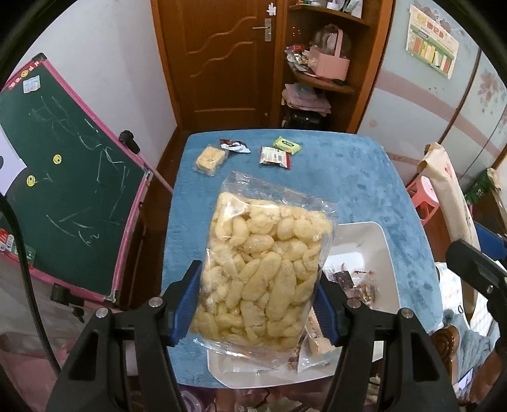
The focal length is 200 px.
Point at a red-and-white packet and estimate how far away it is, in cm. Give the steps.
Pixel: (275, 156)
Endpoints: (259, 154), (290, 160)
Apparent size = sqrt((290 - 259)^2 + (160 - 154)^2) = 32 px
Physical size: about 8.3 cm
Depth = focal length * physical size / apparent size = 200 * 8.3 / 32 = 51.9 cm
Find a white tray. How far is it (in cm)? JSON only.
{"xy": [383, 253], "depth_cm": 29.6}
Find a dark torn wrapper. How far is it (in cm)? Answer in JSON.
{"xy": [234, 146], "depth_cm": 50.3}
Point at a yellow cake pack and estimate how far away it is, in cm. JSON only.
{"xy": [210, 158], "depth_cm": 47.3}
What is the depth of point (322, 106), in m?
1.058
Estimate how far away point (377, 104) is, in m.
0.742
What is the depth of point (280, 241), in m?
0.098
